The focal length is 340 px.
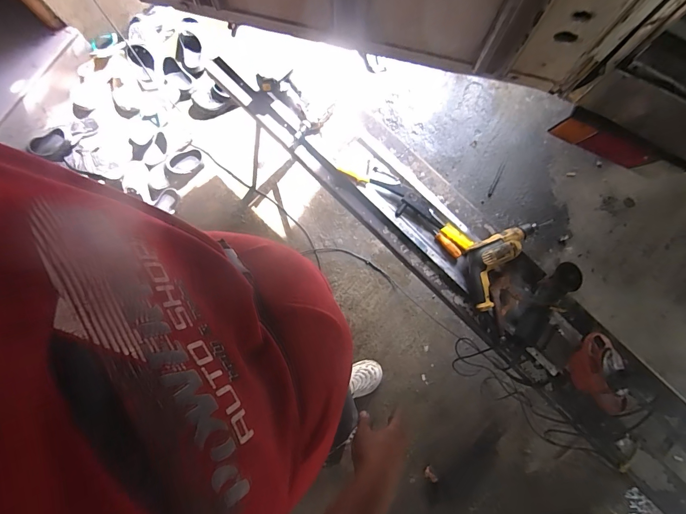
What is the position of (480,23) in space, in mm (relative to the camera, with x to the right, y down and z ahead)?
(213, -361, 534)

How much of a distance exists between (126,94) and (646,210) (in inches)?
90.18

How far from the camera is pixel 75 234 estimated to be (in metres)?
0.210

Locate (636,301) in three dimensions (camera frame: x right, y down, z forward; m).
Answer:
(1.255, 0.191, 1.474)

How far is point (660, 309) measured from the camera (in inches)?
57.64

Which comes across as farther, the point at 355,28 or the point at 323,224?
the point at 323,224

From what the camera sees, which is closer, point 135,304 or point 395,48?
point 135,304

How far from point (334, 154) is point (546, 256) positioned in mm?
1074

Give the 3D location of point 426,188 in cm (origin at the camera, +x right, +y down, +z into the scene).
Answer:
(25.3, -20.8, 104.2)

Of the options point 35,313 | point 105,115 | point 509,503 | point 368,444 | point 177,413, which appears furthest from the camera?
point 105,115

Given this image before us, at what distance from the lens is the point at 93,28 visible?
1362 millimetres

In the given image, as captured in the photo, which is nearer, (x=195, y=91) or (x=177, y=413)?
(x=177, y=413)

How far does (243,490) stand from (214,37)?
5.983ft

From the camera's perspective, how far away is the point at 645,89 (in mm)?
688

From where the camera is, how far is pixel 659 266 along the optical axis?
1.481 meters

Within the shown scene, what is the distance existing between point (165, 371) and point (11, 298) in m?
0.082

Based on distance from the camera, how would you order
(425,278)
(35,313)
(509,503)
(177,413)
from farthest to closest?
(509,503)
(425,278)
(177,413)
(35,313)

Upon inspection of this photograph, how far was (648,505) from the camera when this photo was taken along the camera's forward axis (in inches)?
51.21

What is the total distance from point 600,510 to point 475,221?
121.4cm

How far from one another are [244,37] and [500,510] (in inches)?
86.24

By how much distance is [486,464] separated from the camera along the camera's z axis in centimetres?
134.4

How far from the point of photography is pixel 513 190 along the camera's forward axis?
5.118ft

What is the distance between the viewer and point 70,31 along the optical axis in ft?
4.283
